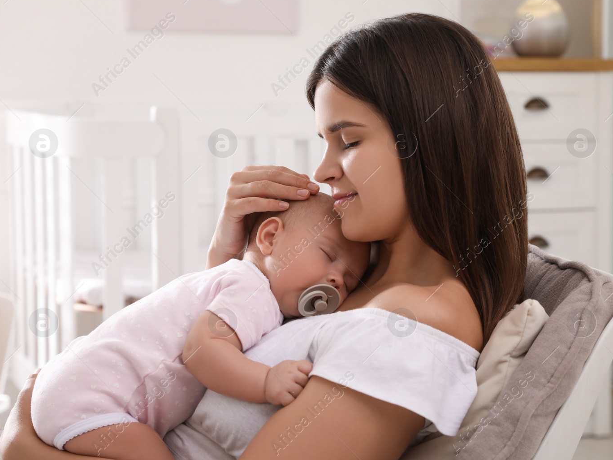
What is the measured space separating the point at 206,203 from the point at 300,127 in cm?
78

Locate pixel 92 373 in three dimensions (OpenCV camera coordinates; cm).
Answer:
(-29, 20, 84)

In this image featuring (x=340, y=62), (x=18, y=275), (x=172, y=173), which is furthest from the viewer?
(x=18, y=275)

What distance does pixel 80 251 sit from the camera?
2670 millimetres

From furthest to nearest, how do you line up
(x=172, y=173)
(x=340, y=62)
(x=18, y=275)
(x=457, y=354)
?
(x=18, y=275)
(x=172, y=173)
(x=340, y=62)
(x=457, y=354)

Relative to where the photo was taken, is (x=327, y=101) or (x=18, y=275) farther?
(x=18, y=275)

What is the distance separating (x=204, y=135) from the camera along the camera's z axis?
2040 millimetres

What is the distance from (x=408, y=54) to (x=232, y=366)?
0.50 m

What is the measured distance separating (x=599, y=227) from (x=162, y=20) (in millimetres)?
1997

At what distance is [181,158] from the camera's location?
1.97 m

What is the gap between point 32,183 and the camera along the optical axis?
2.01 metres

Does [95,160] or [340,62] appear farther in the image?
[95,160]

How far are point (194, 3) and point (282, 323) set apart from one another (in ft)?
6.80

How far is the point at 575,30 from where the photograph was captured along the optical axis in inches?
117

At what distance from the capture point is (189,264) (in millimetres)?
2046

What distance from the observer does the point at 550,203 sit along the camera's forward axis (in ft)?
7.85

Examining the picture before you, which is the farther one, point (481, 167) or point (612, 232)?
point (612, 232)

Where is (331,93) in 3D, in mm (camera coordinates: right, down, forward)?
(38, -207, 933)

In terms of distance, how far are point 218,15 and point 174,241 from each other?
1.36 m

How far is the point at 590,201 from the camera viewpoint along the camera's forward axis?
2.42m

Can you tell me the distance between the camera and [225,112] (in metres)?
2.74

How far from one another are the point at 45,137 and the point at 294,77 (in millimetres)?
1312

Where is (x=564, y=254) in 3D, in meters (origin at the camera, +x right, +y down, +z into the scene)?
(1.02, 0.10, 2.42)
